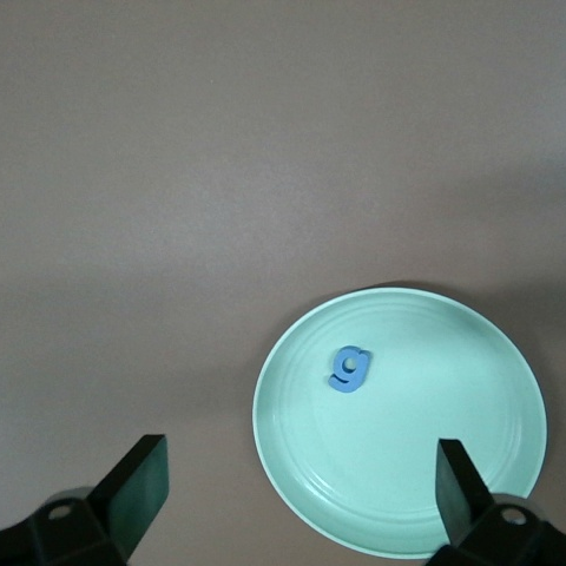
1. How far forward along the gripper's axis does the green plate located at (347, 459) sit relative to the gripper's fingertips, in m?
0.176
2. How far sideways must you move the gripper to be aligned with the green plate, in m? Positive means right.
0.022
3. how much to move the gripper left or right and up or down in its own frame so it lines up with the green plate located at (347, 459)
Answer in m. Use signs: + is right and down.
[0.022, 0.084]
